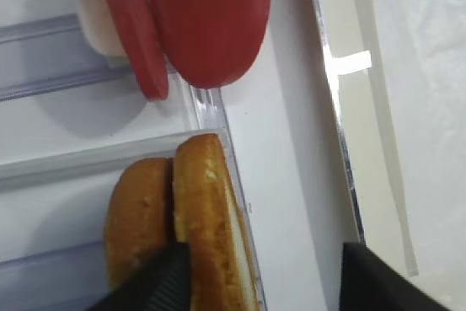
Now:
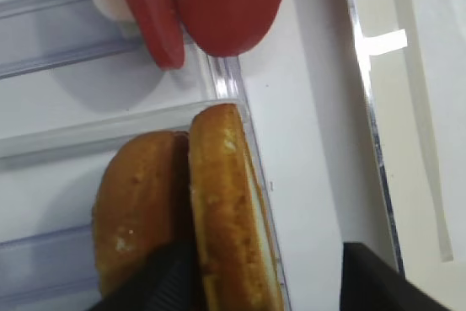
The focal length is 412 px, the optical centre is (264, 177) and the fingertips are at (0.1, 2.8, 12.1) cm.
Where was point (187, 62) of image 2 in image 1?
[170, 92]
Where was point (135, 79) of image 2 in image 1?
[119, 107]
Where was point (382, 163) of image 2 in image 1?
[353, 186]
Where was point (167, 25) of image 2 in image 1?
[154, 58]
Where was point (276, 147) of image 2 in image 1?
[255, 170]
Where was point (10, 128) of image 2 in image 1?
out of view
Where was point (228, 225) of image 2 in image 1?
[209, 249]
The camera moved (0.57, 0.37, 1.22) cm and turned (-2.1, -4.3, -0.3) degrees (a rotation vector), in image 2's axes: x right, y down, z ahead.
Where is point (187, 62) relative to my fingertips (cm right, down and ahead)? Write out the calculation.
In image 1: (170, 92)
Lens distortion: small
With the camera's turn undone = (170, 92) rotated by (2.1, 4.3, 0.3) degrees = (202, 77)
Disparity in x = 202 - 187 = 15 px
Pixels from centre = 202 - 264 = -62 px
Depth = (focal length × move right - pixels from centre × move ahead) / disparity = (412 × 0.57 - (-62) × 1.22) / 15 = (234.84 - (-75.64)) / 15 = 310.48 / 15 = 20.7 cm
Right of the camera = (x - centre x) × depth / focal length = (187 - 264) × 20.7 / 412 = -3.9 cm
Down from the camera = (y - centre y) × depth / focal length = (62 - 177) × 20.7 / 412 = -5.8 cm
From the fingertips = (right, down, depth) - fingertips = (-3.9, -5.8, 20.7) - (0.1, 2.8, 12.1) = (-4.0, -8.6, 8.6) cm
Would closing now pinch that exact spot? no
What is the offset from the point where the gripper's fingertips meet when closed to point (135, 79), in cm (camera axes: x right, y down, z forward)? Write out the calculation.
In image 1: (119, 107)
Lens distortion: small
With the camera's turn undone = (119, 107) rotated by (2.1, 4.3, 0.3) degrees = (152, 92)
Disparity in x = 152 - 135 = 17 px
Pixels from centre = 152 - 264 = -112 px
Depth = (focal length × move right - pixels from centre × move ahead) / disparity = (412 × 0.57 - (-112) × 1.22) / 17 = (234.84 - (-136.64)) / 17 = 371.48 / 17 = 21.9 cm
Right of the camera = (x - centre x) × depth / focal length = (135 - 264) × 21.9 / 412 = -6.9 cm
Down from the camera = (y - centre y) × depth / focal length = (79 - 177) × 21.9 / 412 = -5.2 cm
From the fingertips = (right, down, depth) - fingertips = (-6.9, -5.2, 21.9) - (0.1, 2.8, 12.1) = (-7.0, -8.0, 9.8) cm
Would closing now pinch that exact spot? no
